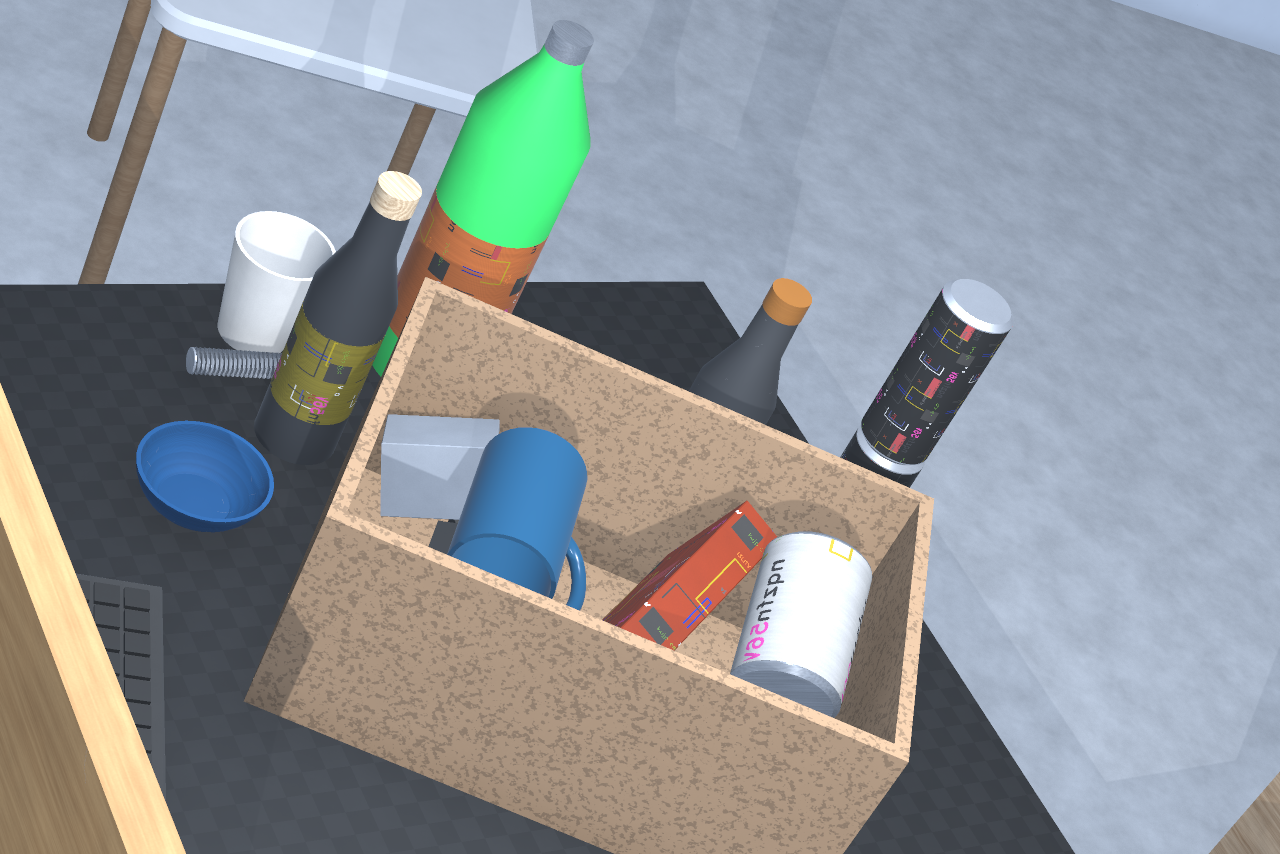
measured depth of the cup at column 269, row 279 (feet)	5.6
closer: the spot at pixel column 986, row 172 or the block at column 430, row 464	block at column 430, row 464
the block at column 430, row 464 → the cup at column 269, row 279 length (feet)	0.6
